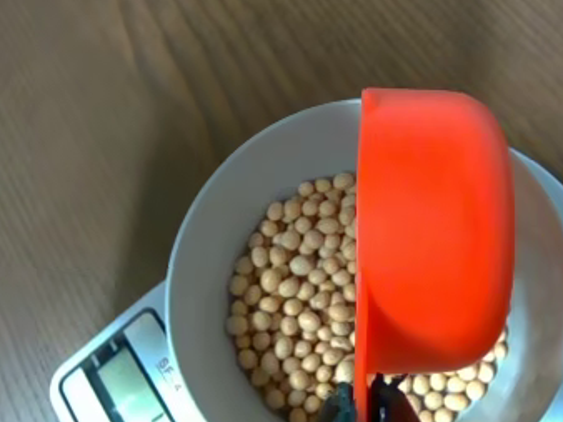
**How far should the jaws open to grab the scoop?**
About 26 mm.

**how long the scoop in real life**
About 53 mm.

